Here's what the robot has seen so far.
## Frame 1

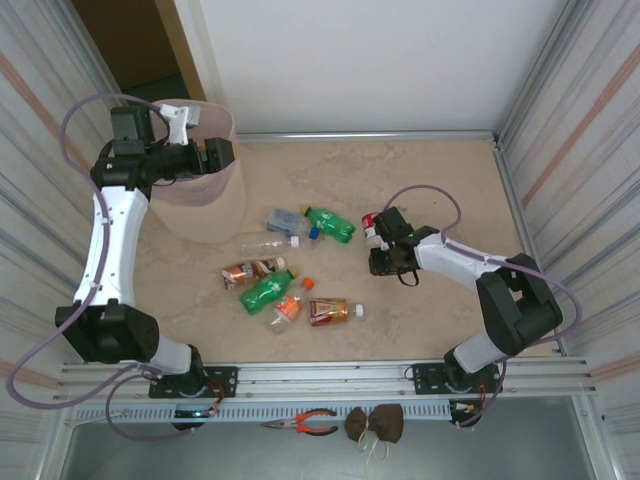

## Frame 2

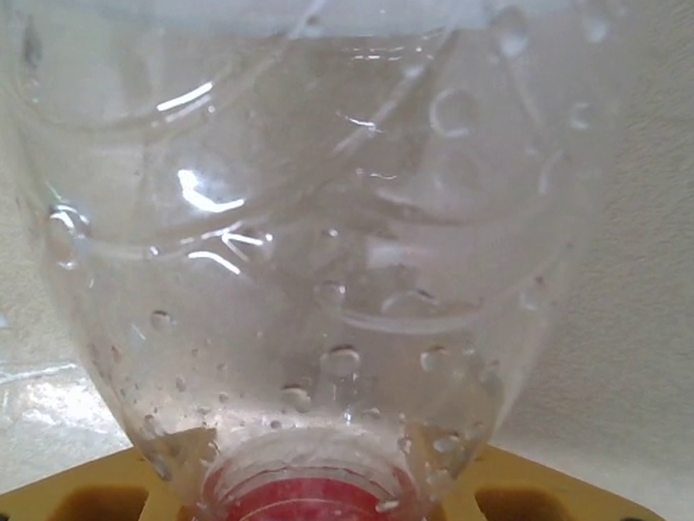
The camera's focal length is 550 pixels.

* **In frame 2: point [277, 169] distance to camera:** 10.5 centimeters
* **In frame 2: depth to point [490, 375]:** 11.5 centimeters
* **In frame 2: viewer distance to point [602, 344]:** 11.3 centimeters
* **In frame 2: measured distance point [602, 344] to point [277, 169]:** 7.3 centimeters
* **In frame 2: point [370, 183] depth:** 10.6 centimeters
